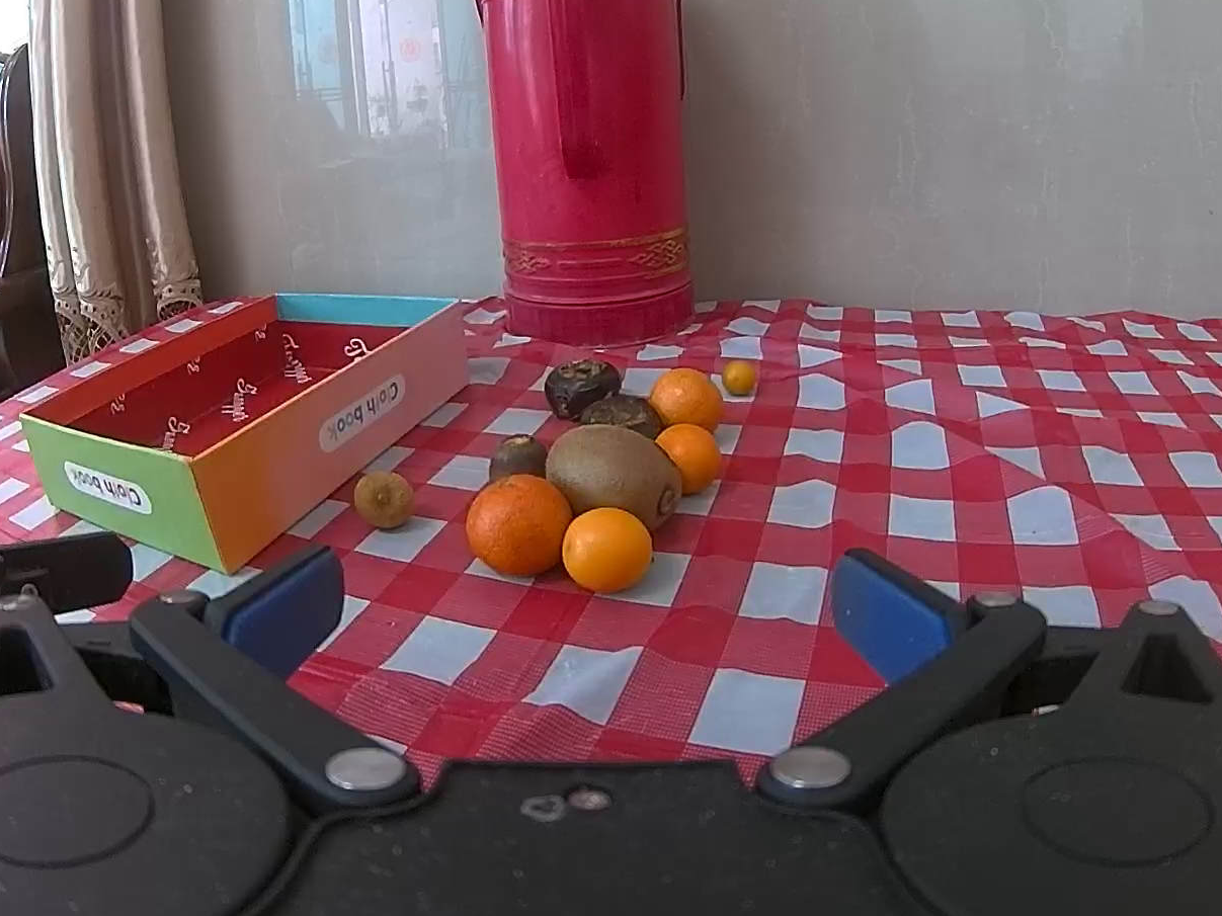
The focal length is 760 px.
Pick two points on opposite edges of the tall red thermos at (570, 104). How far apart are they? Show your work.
Physical size ~ 14.2 cm
Edges: (490, 110), (682, 97)
Apparent size = sqrt((682 - 490)**2 + (110 - 97)**2) = 192 px
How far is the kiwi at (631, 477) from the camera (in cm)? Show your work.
Physical size ~ 5.7 cm
Edges: (546, 459), (681, 488)
Apparent size = sqrt((681 - 546)**2 + (488 - 459)**2) = 138 px
Distance from the camera = focal length * physical size / apparent size = 760 * 5.7 / 138 = 31.4 cm
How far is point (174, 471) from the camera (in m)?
0.28
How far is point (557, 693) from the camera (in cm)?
22.8
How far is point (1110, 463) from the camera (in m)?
0.32
